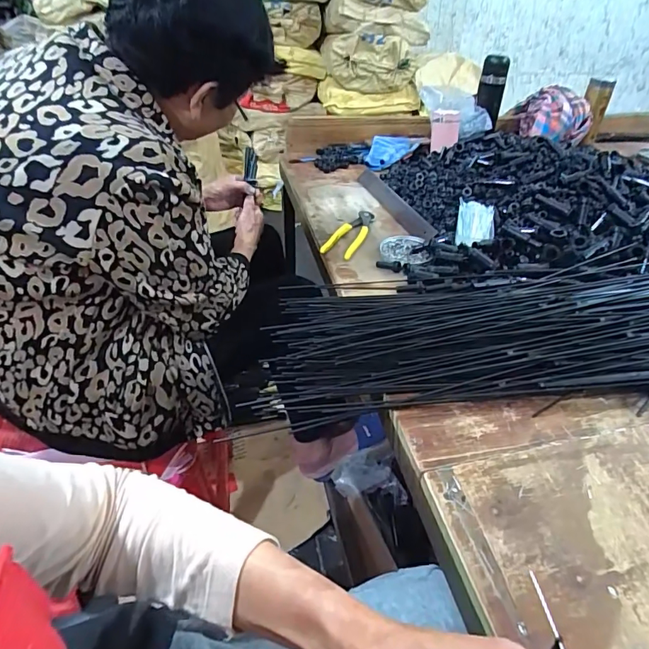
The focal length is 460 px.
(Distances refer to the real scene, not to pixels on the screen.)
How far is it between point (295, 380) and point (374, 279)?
22.5 centimetres

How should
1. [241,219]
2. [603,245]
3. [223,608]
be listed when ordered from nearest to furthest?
[223,608]
[603,245]
[241,219]

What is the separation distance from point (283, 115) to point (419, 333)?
1.879 m

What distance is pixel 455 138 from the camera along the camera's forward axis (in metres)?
1.010

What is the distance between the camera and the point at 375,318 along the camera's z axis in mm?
560

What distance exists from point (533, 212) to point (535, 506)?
49.6 centimetres

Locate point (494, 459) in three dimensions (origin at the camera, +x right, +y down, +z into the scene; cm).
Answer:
(16.1, 12.6, 43.8)

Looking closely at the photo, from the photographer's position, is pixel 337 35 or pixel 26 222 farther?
pixel 337 35

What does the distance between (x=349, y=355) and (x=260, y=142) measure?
190.4cm

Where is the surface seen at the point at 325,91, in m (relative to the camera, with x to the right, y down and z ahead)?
(0.007, -1.046, 1.946)

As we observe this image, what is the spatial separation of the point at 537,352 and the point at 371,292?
236 millimetres

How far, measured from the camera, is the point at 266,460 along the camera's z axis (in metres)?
1.244

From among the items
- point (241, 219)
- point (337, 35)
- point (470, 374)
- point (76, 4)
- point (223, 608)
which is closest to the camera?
point (223, 608)

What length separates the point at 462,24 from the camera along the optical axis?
2200 millimetres

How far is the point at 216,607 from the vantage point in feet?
1.058

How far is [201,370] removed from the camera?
74.4cm

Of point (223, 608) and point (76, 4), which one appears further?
point (76, 4)

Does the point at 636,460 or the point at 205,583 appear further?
the point at 636,460

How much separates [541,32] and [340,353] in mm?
2614

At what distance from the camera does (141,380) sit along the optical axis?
2.256ft

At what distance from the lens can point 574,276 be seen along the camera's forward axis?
23.41 inches

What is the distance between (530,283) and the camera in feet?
1.978

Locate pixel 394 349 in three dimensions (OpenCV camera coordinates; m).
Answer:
(0.080, 0.026, 0.512)
